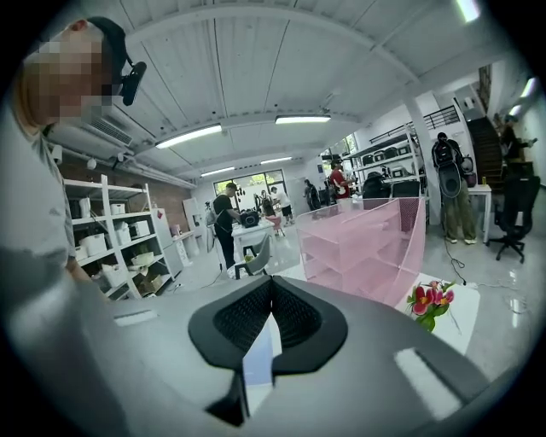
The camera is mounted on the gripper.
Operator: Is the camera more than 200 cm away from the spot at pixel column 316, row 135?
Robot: yes
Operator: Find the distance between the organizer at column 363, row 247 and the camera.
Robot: 28.0 cm
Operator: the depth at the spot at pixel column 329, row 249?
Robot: 30.5 cm
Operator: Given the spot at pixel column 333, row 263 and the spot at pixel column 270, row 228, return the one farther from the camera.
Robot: the spot at pixel column 270, row 228
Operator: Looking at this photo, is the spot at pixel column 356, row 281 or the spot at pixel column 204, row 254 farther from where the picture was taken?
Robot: the spot at pixel column 204, row 254
